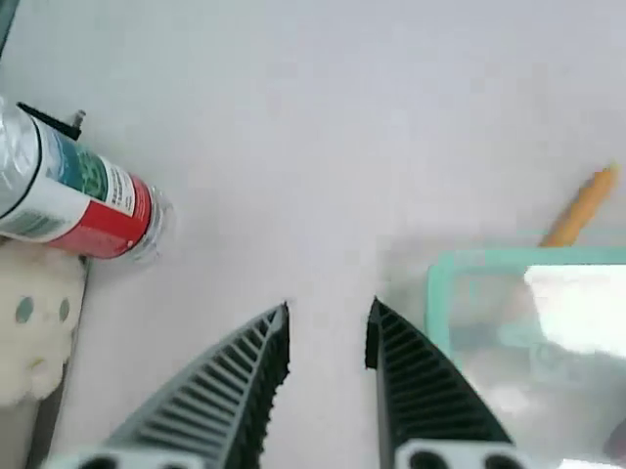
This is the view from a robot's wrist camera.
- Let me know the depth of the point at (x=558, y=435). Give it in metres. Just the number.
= 0.234
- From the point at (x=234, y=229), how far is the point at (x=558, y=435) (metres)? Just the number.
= 0.213
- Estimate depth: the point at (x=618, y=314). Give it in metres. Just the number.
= 0.235
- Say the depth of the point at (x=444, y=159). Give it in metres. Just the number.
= 0.262
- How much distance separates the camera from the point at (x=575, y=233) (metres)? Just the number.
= 0.244
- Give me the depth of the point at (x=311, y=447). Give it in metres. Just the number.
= 0.259
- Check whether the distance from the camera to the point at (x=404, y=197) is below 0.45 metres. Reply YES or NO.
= YES
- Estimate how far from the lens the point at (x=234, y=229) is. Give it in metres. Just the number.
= 0.281
